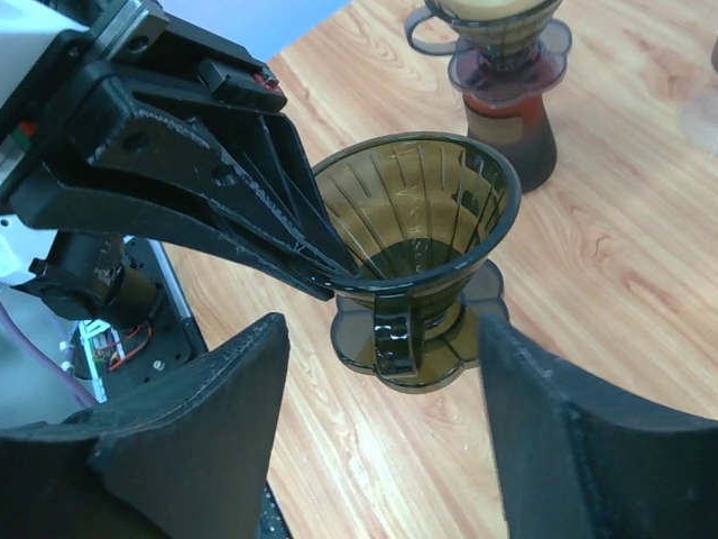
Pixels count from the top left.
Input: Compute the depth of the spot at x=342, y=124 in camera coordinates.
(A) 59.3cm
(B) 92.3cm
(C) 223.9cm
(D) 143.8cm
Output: A
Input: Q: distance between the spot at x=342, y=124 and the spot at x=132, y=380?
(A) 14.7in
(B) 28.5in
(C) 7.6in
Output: A
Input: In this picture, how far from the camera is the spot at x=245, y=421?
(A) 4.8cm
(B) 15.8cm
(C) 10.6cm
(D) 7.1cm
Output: C
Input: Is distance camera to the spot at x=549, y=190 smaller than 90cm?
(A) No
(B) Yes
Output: B
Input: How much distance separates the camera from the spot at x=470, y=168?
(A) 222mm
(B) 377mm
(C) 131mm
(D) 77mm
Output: A
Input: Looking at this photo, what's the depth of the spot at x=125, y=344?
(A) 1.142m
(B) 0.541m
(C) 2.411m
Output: B
